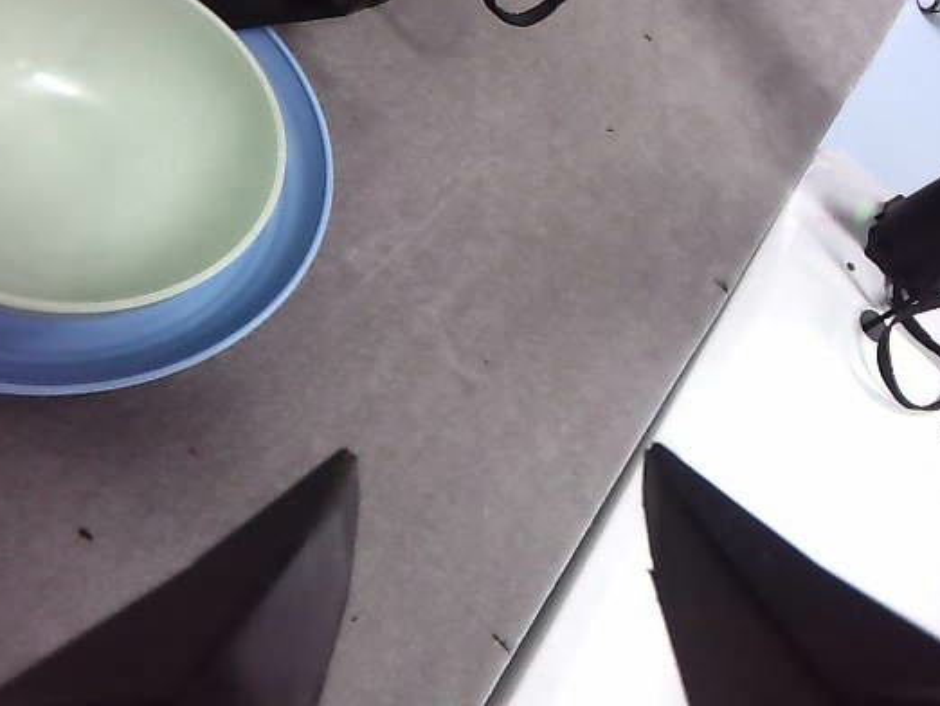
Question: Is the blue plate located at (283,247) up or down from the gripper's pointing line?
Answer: down

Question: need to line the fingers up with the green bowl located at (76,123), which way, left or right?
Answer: left

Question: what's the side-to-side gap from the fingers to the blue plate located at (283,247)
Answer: left: 0.085 m

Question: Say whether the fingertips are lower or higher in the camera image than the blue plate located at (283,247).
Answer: lower

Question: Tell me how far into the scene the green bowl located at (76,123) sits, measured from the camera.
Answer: 0.306 m

